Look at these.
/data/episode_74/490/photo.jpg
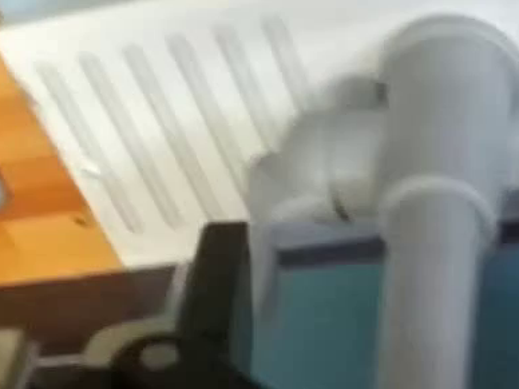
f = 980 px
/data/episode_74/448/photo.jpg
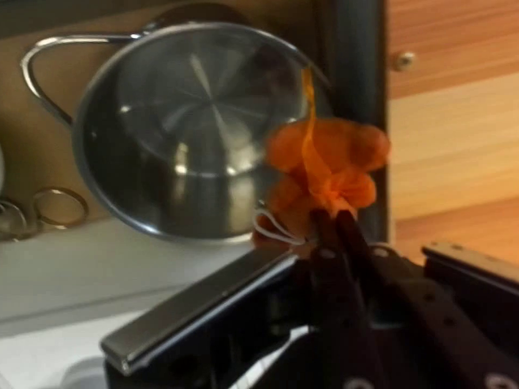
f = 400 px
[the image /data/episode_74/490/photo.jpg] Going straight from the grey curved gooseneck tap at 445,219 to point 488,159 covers 30 mm.
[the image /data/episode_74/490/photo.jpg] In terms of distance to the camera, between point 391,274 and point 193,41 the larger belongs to point 193,41.
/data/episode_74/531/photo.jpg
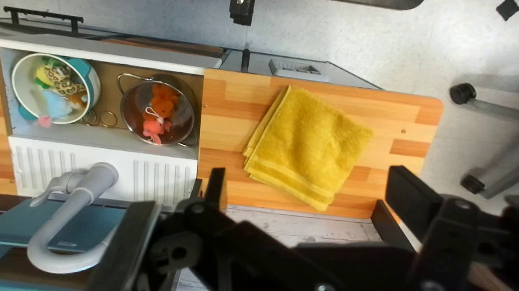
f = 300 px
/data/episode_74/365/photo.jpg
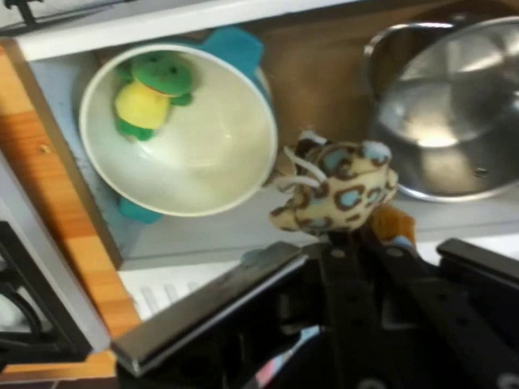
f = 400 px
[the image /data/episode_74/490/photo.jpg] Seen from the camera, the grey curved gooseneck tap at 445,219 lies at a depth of 266 mm.
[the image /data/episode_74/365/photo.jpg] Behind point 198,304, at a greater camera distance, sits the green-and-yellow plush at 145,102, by 166 mm.
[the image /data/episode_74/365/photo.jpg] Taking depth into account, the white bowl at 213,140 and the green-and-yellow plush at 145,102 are 52 mm apart.
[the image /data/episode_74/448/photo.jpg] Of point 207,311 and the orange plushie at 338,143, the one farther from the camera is the orange plushie at 338,143.
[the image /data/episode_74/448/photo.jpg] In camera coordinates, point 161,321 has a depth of 93 mm.
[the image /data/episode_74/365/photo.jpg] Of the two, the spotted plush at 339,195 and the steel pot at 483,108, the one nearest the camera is the spotted plush.
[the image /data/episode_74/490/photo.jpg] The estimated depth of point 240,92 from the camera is 356 mm.
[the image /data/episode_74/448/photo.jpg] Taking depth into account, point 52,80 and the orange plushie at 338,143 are 171 mm apart.
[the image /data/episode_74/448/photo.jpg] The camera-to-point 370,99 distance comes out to 165 mm.
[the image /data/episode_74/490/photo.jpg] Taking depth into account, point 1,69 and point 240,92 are 90 mm apart.
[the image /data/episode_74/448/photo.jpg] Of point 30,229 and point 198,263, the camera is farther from point 30,229.
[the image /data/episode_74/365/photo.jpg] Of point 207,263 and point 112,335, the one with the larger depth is point 112,335.
